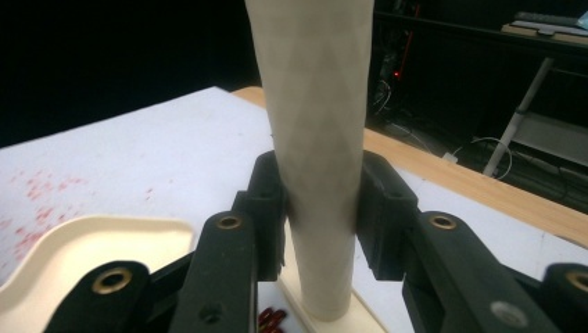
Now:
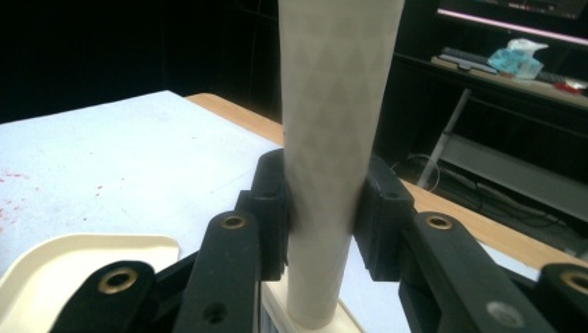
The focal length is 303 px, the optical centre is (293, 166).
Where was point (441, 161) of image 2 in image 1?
[514, 144]
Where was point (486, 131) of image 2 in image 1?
[573, 106]
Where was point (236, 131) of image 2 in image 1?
hidden
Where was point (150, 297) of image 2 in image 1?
on the gripper
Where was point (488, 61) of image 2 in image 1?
[578, 22]
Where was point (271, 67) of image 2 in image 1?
hidden
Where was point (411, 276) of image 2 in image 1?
on the gripper
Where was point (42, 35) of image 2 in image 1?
[104, 44]
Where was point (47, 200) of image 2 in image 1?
[102, 205]
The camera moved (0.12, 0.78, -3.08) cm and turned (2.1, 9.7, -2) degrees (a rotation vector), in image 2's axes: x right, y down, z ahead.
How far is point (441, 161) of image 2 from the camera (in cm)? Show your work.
Match in image 1: (514, 144)
Lens distortion: small
With the camera's turn undone = (514, 144) rotated by (-2.1, -9.7, 2) degrees = (444, 163)
Shift in x = 444 - 441 = 3 px, too small to triangulate
Depth by eye ~ 159.4 cm
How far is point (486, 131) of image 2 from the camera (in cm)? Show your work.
Match in image 1: (573, 106)
Lens distortion: small
With the camera's turn undone = (573, 106) rotated by (-2.1, -9.7, 2) degrees = (490, 132)
Shift in x = 490 - 486 = 4 px, too small to triangulate
Depth by eye ~ 141.5 cm
